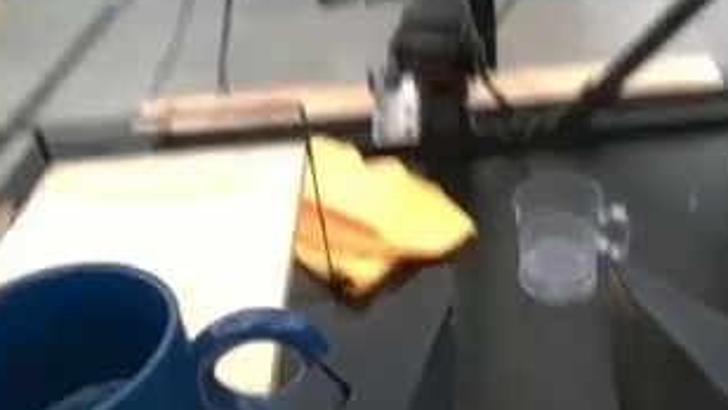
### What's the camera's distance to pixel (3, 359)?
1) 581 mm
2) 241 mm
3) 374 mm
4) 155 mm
3) 374 mm

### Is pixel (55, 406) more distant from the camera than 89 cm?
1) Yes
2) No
2) No

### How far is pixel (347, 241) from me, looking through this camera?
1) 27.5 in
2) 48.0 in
1) 27.5 in

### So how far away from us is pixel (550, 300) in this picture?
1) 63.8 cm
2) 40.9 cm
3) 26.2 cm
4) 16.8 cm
1) 63.8 cm

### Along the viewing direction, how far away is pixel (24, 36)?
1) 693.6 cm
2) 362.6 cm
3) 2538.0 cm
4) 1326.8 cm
2) 362.6 cm

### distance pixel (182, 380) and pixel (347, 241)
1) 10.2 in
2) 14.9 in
2) 14.9 in

